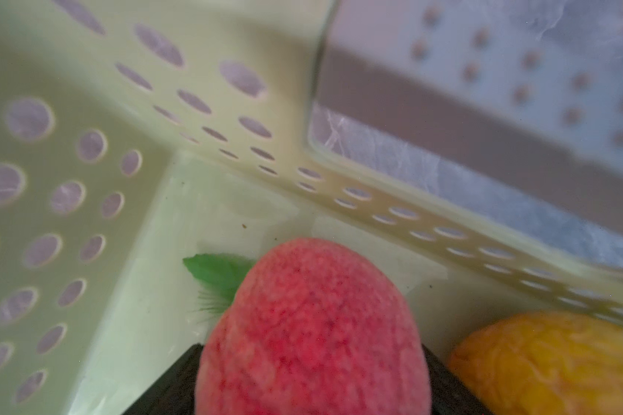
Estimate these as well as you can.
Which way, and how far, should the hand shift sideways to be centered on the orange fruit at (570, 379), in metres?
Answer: right 0.063
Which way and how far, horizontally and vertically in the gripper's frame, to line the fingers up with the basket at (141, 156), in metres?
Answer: left 0.059 and up 0.067
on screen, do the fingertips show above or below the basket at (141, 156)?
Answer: below
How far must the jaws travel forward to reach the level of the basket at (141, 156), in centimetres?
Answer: 2.4
